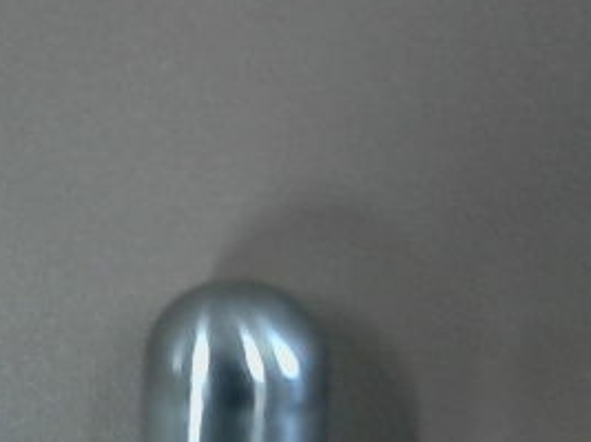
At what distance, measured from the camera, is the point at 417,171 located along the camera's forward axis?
13.8cm

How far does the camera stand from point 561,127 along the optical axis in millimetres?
135

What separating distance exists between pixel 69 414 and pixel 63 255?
25mm

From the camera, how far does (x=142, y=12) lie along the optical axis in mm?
137

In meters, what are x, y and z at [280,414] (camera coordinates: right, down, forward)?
(-0.002, 0.026, 0.139)

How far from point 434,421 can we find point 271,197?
0.126 ft

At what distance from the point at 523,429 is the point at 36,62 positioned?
8.3cm

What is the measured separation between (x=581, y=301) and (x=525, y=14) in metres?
0.038

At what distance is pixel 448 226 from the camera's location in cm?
13.9

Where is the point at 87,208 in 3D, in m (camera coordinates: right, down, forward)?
(-0.029, -0.002, 0.144)

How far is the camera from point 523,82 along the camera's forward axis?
13.4 centimetres

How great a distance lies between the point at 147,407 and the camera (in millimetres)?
146

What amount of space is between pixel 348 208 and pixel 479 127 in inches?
0.77

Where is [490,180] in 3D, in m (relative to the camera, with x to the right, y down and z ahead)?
(0.025, -0.005, 0.137)

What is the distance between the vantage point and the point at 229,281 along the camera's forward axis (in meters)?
0.144

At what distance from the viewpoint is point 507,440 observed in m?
0.145

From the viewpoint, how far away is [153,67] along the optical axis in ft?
0.454
